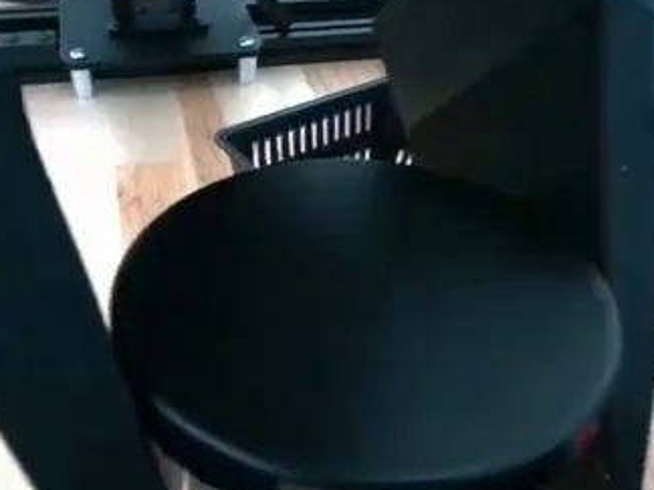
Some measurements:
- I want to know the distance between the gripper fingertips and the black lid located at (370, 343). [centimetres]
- 5.4 cm
